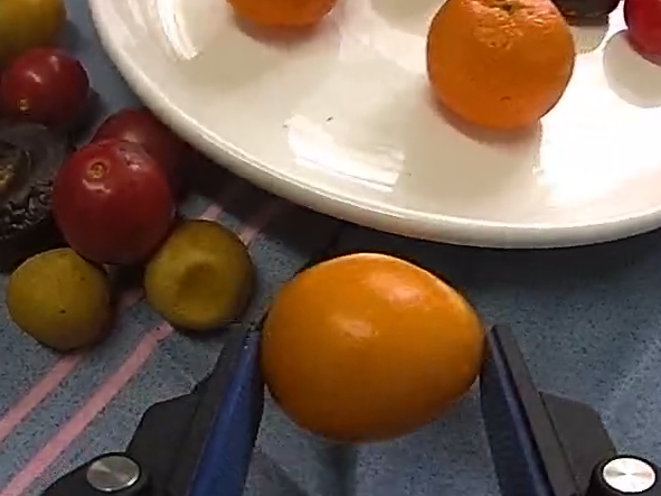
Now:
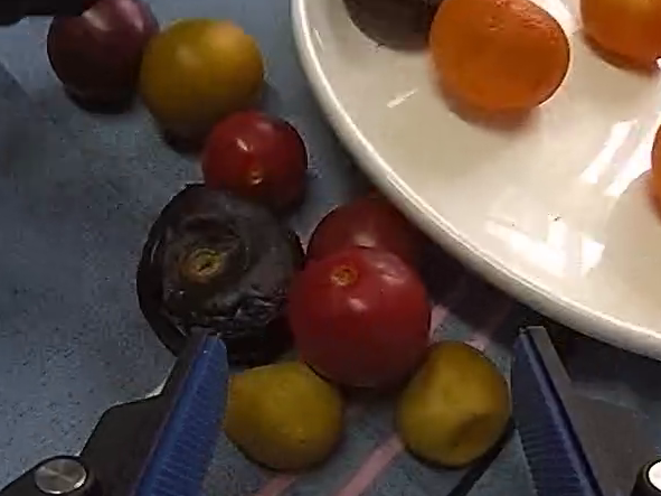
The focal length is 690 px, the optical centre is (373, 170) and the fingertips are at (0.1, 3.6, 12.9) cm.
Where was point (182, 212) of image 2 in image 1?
out of view
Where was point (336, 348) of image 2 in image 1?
[92, 232]
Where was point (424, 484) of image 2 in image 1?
[186, 363]
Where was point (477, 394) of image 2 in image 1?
[202, 253]
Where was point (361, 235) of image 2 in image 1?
[119, 136]
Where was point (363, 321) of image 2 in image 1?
[113, 204]
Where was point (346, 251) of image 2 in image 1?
[98, 147]
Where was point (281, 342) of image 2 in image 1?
[53, 236]
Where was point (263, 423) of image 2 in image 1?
[31, 300]
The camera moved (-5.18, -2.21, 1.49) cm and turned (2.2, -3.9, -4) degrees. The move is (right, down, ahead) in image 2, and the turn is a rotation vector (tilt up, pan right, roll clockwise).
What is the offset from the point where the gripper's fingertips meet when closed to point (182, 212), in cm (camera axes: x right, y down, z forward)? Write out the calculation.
Same point in image 1: out of view, so can't triangulate
Depth: about 17.3 cm
Right of the camera = (x - centre x) * depth / focal length = (182 - 373) * 17.3 / 690 = -4.8 cm
Down from the camera = (y - centre y) * depth / focal length = (212 - 170) * 17.3 / 690 = 1.1 cm
From the fingertips = (right, down, depth) - fingertips = (-4.8, 1.1, 17.3) - (0.1, 3.6, 12.9) = (-4.9, -2.5, 4.4) cm
Is that point where the fingertips would close? no
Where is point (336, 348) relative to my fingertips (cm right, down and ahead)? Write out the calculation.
Same point in image 1: (92, 232)
Lens distortion: too large to triangulate
Depth: about 14.4 cm
Right of the camera = (x - centre x) * depth / focal length = (336 - 373) * 14.4 / 690 = -0.8 cm
Down from the camera = (y - centre y) * depth / focal length = (348 - 170) * 14.4 / 690 = 3.7 cm
From the fingertips = (right, down, depth) - fingertips = (-0.8, 3.7, 14.4) - (0.1, 3.6, 12.9) = (-0.9, 0.1, 1.5) cm
Is that point where the fingertips would close? maybe
